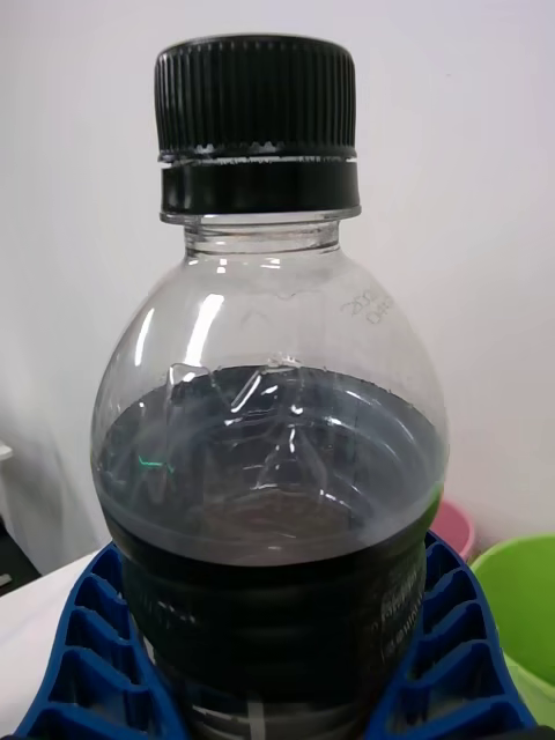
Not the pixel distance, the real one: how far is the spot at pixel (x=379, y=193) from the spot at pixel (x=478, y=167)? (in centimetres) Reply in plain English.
It's about 9.0 centimeters.
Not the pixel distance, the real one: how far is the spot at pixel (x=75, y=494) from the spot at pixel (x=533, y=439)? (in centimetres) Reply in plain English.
It's about 137.1 centimeters.
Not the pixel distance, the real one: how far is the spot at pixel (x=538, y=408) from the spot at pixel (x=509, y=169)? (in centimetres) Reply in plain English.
It's about 18.3 centimeters.
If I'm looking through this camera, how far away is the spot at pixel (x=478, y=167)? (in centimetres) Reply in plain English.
That's 34.3 centimeters.
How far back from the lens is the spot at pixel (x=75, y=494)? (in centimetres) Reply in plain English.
It's roughly 141.1 centimeters from the lens.
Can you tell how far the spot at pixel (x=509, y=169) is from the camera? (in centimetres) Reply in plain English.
It's roughly 32.8 centimeters from the lens.
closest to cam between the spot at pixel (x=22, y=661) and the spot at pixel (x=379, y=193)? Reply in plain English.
The spot at pixel (x=379, y=193) is nearer.
